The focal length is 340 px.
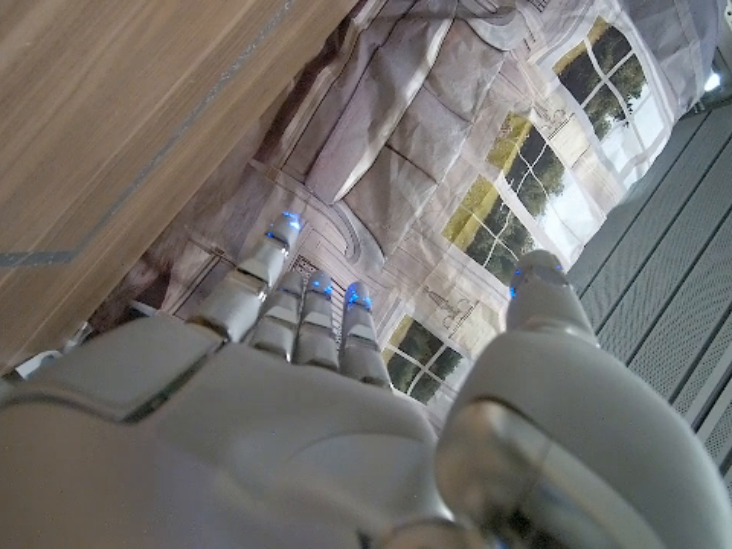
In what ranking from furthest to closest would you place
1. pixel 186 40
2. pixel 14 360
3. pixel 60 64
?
pixel 14 360 → pixel 186 40 → pixel 60 64

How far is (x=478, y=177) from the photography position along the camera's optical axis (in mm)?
769

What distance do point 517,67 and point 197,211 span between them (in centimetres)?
81.4

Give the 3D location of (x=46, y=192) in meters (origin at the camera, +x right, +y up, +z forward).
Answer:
(-0.293, 0.069, 0.303)

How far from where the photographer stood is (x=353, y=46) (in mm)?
744

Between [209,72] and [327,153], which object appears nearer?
[209,72]

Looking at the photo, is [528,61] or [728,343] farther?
[728,343]

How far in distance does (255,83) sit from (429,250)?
0.46 metres

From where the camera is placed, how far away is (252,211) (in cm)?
67.5

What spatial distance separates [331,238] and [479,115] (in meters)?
0.45

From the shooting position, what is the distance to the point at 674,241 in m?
1.65

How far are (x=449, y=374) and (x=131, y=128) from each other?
77.3cm

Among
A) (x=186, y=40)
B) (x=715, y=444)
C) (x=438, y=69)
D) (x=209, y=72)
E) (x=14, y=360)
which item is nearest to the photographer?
(x=186, y=40)

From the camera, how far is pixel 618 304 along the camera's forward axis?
5.412ft

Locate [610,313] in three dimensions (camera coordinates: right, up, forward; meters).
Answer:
(1.160, -0.173, 1.646)

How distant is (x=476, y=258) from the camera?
78.3 centimetres

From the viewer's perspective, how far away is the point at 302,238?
68.3 centimetres

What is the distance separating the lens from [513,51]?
2.790ft

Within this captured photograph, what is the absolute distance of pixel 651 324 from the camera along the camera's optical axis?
1.47 metres

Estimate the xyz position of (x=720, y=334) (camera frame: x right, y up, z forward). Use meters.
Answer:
(1.292, -0.205, 1.275)

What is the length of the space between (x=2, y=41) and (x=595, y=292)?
2101 millimetres

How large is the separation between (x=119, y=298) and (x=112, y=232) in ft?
0.77
